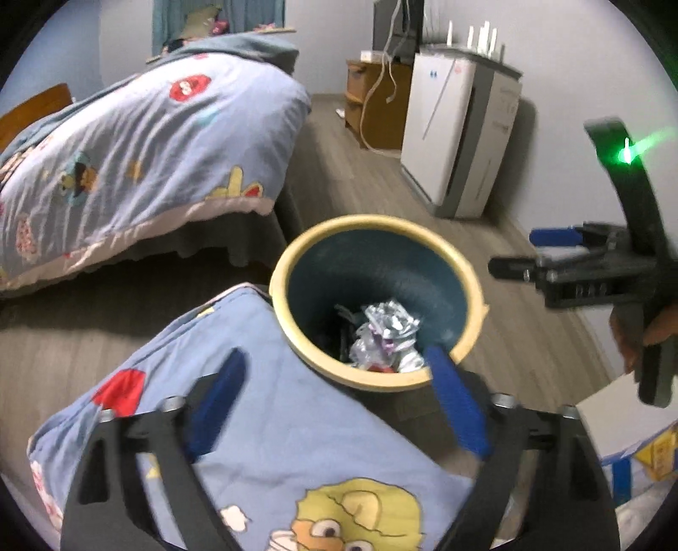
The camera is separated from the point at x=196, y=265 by 0.656 m.
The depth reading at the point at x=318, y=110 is 1.945 m.
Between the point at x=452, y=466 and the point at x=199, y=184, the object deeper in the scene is the point at x=452, y=466.
